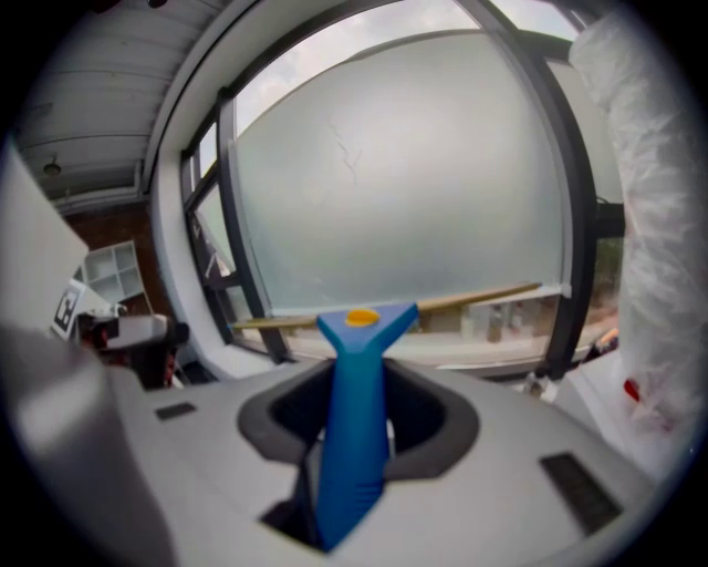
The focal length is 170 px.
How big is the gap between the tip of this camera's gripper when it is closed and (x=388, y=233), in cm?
60.0

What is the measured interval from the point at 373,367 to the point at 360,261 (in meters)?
0.652

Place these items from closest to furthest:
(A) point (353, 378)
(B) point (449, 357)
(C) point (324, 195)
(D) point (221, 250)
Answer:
(A) point (353, 378) < (C) point (324, 195) < (B) point (449, 357) < (D) point (221, 250)

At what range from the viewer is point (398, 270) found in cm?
66.8

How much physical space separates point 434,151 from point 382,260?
0.470 m

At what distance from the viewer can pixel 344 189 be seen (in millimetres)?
652

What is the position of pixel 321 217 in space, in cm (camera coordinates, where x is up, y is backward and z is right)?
(29.3, -73.2, -16.8)

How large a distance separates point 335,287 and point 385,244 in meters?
0.326

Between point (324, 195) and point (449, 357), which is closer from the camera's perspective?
point (324, 195)

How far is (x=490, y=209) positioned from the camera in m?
0.470

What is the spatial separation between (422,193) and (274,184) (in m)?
0.757

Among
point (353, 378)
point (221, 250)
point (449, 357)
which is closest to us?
point (353, 378)

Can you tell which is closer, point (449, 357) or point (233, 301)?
point (449, 357)

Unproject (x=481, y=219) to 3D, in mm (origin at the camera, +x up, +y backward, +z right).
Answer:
(217, -492, 442)

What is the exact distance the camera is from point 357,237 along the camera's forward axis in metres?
0.694

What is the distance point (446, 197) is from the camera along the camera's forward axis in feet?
1.702

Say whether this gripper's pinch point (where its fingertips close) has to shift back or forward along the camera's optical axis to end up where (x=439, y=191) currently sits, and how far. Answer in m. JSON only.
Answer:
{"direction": "forward", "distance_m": 0.414}

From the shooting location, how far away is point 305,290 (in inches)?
35.49

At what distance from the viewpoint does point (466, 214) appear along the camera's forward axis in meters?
0.509

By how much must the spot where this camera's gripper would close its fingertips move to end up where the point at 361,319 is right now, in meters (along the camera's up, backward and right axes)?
(0.026, -0.009, 0.010)

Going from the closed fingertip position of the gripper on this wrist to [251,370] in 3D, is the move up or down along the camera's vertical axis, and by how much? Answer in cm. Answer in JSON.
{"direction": "down", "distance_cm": 64.9}

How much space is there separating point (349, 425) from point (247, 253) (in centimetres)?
117.6

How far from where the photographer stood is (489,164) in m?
0.420

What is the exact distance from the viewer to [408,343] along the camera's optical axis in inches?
42.28

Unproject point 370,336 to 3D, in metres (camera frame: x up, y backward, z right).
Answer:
(-0.033, -0.097, 0.007)

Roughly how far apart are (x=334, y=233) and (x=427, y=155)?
1.611 feet

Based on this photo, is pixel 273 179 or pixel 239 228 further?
pixel 239 228
